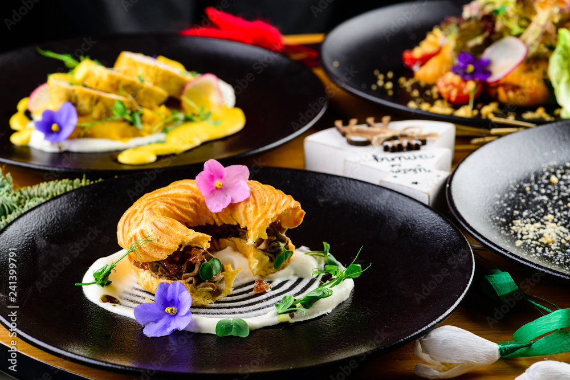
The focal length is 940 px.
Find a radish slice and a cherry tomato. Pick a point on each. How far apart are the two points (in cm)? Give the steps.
Radish slice: at (504, 57), depth ≈ 71.5 cm
Cherry tomato: at (457, 88), depth ≈ 70.6 cm
Difference in the image plane ≈ 4.5 cm
Depth difference = 71.5 − 70.6 = 0.9 cm
Distance = √(difference in the image plane² + depth difference²) = √(4.5² + 0.9²) = 4.6 cm
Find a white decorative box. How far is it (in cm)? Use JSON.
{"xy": [389, 164], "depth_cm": 59.1}
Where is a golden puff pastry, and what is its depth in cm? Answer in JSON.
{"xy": [206, 232], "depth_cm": 51.5}
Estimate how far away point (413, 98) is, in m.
0.72
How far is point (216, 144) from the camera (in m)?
0.65
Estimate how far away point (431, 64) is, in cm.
74.7
